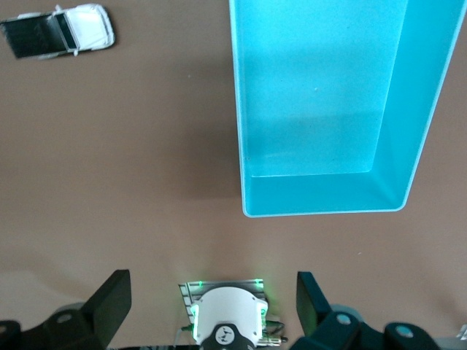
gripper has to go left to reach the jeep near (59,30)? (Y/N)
Y

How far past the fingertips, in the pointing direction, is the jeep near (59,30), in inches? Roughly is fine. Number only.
9

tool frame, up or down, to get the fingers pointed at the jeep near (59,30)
up

